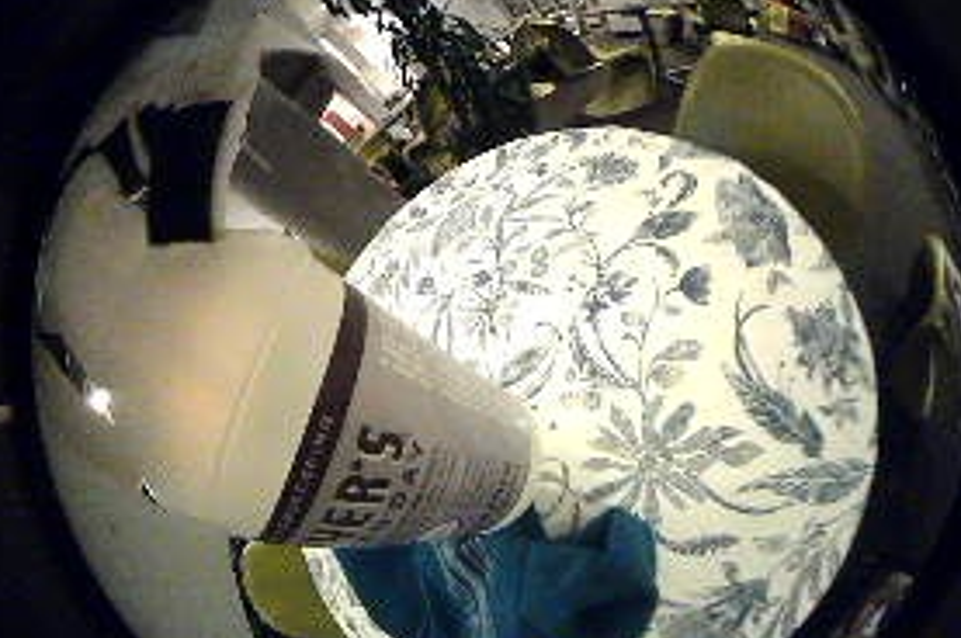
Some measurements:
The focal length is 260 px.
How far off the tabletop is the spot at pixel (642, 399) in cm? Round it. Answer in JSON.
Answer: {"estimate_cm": 0}
